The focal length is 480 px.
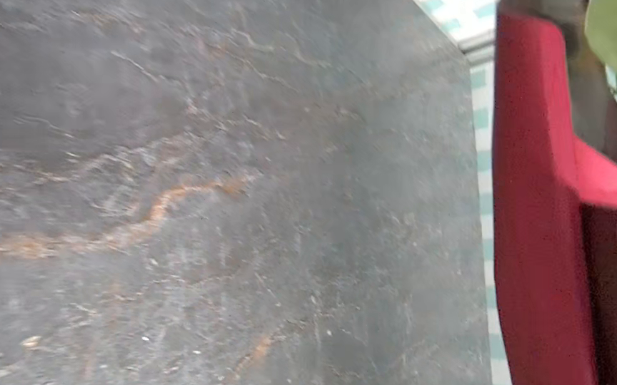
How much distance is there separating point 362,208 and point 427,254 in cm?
12.9

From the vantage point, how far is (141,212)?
0.248m

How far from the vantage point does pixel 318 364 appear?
1.169ft

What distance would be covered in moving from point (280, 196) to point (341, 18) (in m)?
0.192

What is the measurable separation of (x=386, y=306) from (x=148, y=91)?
0.945ft

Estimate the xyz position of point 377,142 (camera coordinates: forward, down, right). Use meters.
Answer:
(0.480, -0.044, 0.060)

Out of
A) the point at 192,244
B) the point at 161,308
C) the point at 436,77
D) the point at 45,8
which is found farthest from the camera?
the point at 436,77

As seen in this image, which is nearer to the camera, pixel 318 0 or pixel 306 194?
pixel 306 194

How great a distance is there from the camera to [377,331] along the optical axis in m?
0.431

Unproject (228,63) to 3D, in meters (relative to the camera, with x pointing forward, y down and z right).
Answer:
(0.321, -0.082, -0.056)

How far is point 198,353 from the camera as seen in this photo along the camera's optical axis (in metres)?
0.267

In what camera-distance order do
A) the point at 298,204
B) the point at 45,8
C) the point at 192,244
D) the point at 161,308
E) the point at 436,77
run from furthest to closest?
the point at 436,77
the point at 298,204
the point at 192,244
the point at 161,308
the point at 45,8

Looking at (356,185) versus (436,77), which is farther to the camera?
(436,77)

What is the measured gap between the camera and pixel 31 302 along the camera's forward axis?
193mm

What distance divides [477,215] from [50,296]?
577mm

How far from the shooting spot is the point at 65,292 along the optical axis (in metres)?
0.206

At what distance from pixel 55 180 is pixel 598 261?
22.7 cm

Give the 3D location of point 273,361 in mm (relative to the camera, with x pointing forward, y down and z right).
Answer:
(317, 105, -26)

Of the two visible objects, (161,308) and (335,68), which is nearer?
(161,308)

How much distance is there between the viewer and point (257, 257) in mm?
318

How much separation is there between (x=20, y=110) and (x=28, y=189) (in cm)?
3.4

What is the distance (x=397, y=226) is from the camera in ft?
1.606

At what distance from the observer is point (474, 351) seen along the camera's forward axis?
0.604 m
